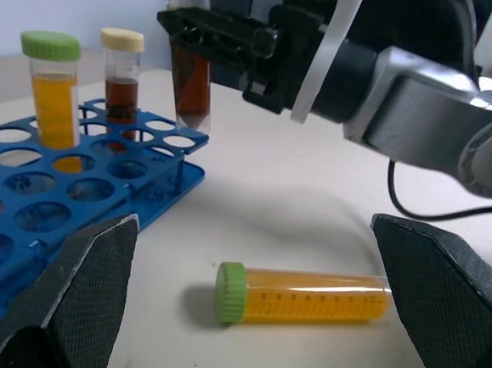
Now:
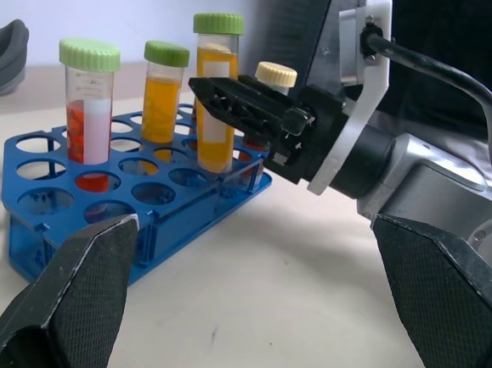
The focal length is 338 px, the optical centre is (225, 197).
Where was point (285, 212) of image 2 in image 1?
[216, 208]
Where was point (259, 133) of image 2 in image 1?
moved
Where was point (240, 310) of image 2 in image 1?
[162, 335]
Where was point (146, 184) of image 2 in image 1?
[38, 204]
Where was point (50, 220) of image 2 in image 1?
out of view
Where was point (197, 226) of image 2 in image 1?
hidden
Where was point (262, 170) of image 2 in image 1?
[187, 165]
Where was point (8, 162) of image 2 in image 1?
out of view
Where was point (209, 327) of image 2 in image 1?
[123, 364]
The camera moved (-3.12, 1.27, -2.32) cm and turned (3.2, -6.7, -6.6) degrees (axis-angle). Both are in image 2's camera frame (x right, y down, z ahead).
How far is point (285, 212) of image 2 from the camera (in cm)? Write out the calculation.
Same point in image 1: (216, 208)
Lens distortion: small
Without the rotation = (216, 208) rotated by (-3.2, 6.7, 6.6) degrees = (253, 228)
Disparity in x = 253 - 285 = -32 px
Pixels from centre = 253 - 225 = 28 px
Depth = (focal length × move right - pixels from centre × move ahead) / disparity = (338 × (-3.12) - 28 × (-2.32)) / (-32) = (-1054.56 - (-64.96)) / (-32) = -989.6 / (-32) = 30.9 cm
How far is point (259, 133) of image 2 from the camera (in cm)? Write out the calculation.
Same point in image 1: it moved, so can't triangulate
Depth ≈ 21.6 cm
